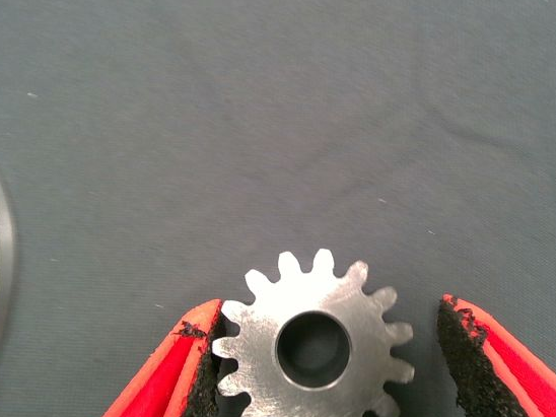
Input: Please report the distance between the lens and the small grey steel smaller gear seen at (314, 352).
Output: roughly 9.1 cm
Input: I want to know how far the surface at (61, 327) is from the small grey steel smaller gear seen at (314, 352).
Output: roughly 6.9 cm
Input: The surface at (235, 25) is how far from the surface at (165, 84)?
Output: roughly 2.8 cm
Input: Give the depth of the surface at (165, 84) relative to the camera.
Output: roughly 11.9 cm
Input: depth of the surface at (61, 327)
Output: roughly 10.7 cm
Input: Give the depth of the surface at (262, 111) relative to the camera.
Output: roughly 11.5 cm
